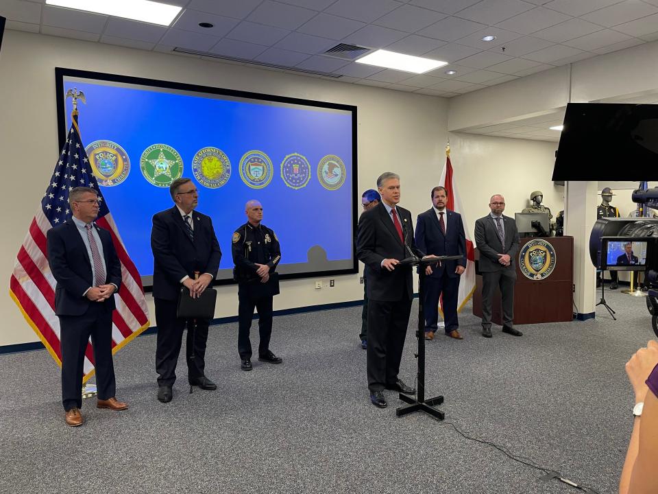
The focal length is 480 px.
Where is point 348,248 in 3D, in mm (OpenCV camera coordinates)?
(279, 24, 6844)

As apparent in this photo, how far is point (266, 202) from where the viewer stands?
20.1ft

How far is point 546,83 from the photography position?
20.4 feet

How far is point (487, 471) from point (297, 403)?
140 centimetres

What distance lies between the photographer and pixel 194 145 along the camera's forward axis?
563 centimetres

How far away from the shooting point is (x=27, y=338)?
4.85 meters

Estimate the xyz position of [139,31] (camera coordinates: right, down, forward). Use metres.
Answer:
(-1.87, -2.12, 4.72)

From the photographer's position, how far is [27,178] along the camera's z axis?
4.79 metres

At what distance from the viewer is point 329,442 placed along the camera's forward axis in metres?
2.82

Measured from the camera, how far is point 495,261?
534cm

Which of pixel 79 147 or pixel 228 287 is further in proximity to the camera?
pixel 228 287

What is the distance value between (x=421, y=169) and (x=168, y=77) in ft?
13.0

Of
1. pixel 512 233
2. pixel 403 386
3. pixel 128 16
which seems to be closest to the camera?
pixel 403 386

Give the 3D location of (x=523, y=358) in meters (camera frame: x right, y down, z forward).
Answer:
(1.79, 1.03, 4.42)

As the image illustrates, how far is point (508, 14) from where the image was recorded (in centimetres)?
442

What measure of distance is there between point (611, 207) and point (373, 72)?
16.9ft

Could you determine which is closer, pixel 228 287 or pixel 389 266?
pixel 389 266

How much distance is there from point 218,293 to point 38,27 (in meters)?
3.28

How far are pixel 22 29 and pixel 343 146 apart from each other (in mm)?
3849

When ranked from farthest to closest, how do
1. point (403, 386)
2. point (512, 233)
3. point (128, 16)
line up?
1. point (512, 233)
2. point (128, 16)
3. point (403, 386)

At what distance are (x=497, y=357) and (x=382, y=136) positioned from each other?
12.7 feet

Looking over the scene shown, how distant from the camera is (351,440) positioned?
2836 mm

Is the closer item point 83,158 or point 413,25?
point 83,158
